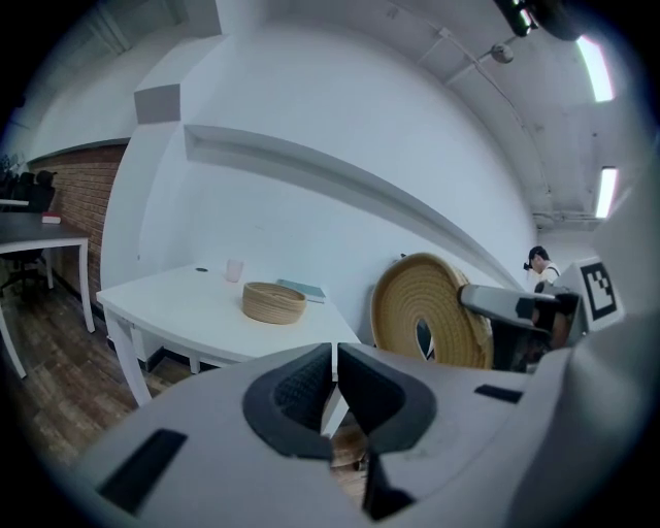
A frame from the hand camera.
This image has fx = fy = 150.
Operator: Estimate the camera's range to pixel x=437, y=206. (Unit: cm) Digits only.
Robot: 90.7
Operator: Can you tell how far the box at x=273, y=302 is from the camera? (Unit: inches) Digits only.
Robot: 17.2
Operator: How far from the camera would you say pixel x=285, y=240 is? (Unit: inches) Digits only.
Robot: 33.3
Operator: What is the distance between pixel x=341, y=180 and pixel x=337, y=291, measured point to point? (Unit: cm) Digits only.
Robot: 68.5
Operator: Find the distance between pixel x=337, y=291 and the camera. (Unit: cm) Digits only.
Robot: 96.1
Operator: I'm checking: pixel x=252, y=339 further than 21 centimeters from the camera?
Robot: Yes.
